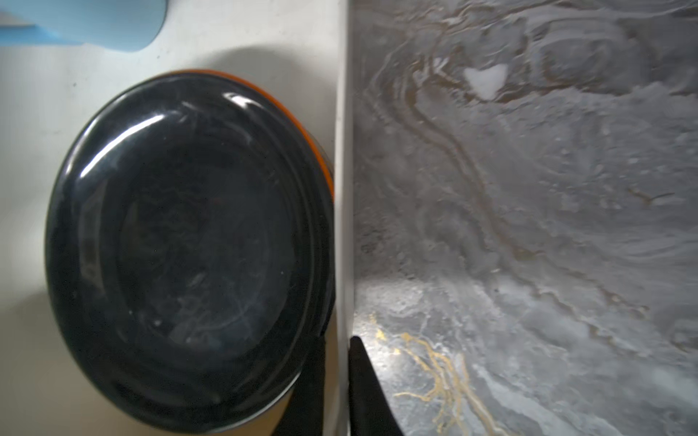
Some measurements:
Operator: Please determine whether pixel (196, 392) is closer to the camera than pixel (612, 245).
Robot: Yep.
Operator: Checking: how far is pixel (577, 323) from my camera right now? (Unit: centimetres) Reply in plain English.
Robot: Roughly 13 cm.
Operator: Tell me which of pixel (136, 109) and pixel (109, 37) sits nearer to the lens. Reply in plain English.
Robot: Pixel (136, 109) is nearer.
